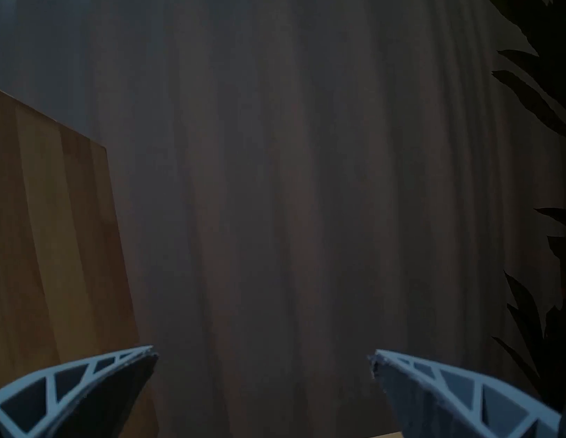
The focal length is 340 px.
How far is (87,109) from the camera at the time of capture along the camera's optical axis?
888 mm

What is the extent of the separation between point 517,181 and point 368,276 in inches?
21.67

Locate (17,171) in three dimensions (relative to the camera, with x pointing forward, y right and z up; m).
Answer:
(0.214, -0.184, 0.037)

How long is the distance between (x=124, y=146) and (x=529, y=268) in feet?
4.15

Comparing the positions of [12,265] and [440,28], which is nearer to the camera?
[12,265]

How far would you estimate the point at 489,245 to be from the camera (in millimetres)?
997

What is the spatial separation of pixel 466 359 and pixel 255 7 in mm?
1201

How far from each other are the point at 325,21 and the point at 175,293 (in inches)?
33.47

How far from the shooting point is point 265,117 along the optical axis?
0.92 m

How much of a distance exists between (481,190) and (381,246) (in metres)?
0.35

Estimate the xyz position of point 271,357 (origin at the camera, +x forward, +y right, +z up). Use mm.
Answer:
(926, -31, -392)

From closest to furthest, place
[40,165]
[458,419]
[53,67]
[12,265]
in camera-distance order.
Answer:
[458,419], [12,265], [40,165], [53,67]

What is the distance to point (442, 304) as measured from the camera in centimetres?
97.6

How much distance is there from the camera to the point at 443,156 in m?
0.97

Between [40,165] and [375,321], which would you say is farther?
[375,321]

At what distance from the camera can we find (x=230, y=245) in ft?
3.00

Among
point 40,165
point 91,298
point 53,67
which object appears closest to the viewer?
point 40,165

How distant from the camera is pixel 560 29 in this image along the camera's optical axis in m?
0.67

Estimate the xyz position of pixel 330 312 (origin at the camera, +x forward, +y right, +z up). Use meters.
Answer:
(0.939, 0.138, -0.260)

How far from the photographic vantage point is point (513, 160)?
99.5cm

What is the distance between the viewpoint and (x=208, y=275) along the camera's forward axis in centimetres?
90.8

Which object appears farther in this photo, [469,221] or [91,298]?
[469,221]

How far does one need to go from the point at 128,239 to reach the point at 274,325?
47.1 cm
